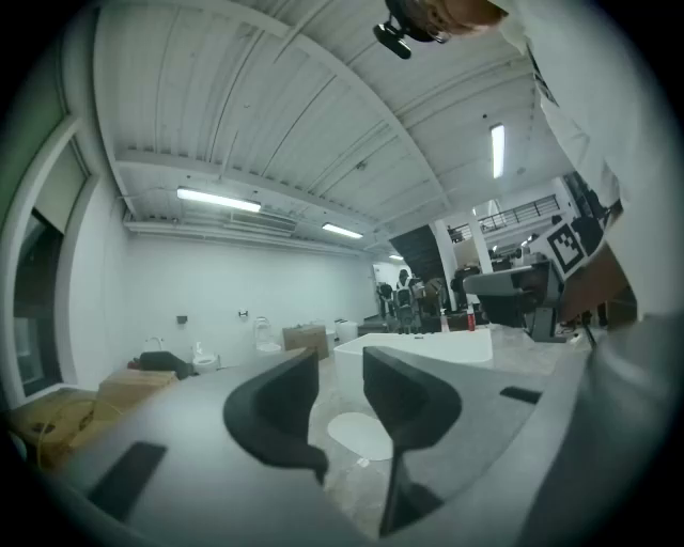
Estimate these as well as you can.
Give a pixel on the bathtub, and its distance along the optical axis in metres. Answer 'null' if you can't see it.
<428, 347>, 1.33 meters
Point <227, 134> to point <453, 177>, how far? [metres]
3.50 meters.
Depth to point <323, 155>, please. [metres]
1.84 meters.
